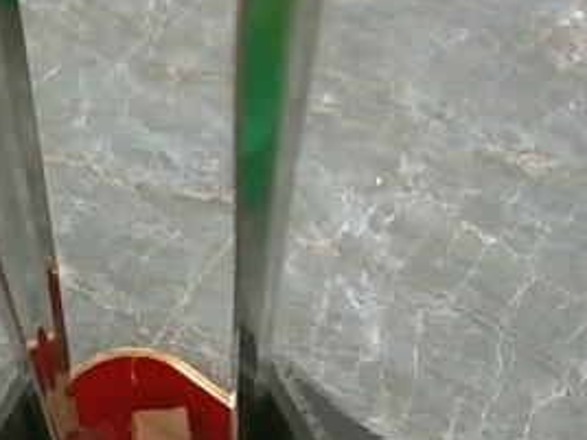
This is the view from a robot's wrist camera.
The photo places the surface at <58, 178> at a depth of 33.6cm.
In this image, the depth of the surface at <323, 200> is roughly 34.5cm.
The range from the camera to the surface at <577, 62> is 39.4cm.
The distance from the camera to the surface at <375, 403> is 30.7cm.
